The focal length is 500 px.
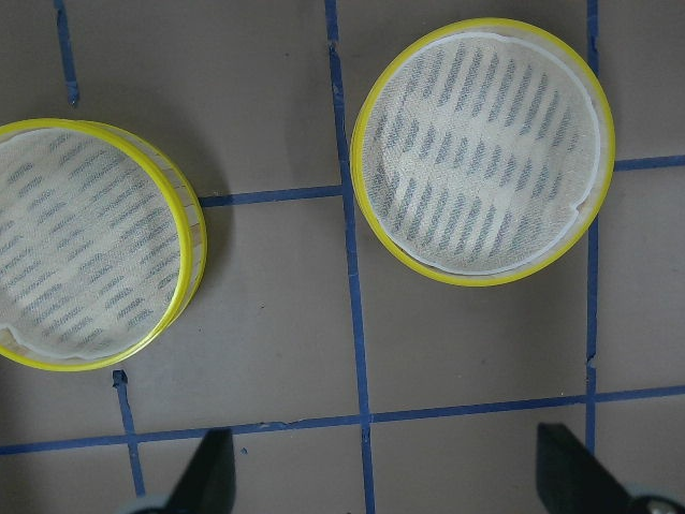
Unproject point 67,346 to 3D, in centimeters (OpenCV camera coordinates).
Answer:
(-25.3, 8.2, 45.8)

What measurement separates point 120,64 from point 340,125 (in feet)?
0.683

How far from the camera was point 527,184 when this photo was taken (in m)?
0.464

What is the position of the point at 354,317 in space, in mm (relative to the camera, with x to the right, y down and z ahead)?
(13, 61, 504)

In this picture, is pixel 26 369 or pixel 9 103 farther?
pixel 26 369

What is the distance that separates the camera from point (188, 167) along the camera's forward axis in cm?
47.3

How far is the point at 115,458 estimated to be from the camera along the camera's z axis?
0.529 meters

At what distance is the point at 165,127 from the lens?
465 mm

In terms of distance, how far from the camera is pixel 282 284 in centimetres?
49.6

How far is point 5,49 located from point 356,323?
1.360 ft

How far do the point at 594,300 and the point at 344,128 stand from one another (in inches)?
12.08

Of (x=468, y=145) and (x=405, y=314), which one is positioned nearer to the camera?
(x=468, y=145)

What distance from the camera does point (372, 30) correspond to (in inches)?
17.92

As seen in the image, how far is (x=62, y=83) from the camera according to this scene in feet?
1.498

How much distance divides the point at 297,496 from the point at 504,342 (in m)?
0.276

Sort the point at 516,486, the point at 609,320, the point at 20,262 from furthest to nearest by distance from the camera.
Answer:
1. the point at 516,486
2. the point at 609,320
3. the point at 20,262

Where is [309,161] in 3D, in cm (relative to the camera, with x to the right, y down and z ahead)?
(-3.1, -9.2, 47.6)

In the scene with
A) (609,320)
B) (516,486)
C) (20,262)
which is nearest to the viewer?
(20,262)

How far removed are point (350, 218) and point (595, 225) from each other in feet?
0.801

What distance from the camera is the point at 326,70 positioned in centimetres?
46.1

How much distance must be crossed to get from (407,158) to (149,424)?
0.379 meters

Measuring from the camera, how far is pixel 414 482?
1.763 ft

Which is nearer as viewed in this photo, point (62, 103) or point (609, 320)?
point (62, 103)
